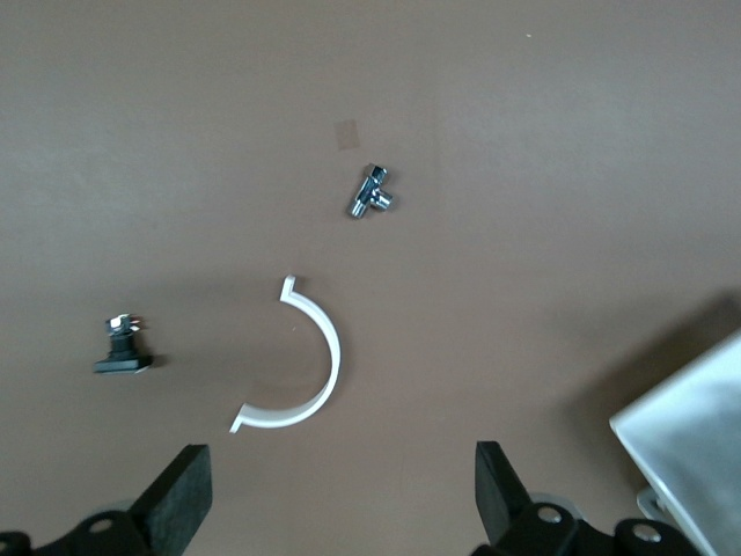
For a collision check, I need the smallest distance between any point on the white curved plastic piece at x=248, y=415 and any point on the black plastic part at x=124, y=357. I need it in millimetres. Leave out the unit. 114
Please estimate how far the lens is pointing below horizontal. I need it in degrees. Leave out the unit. 80
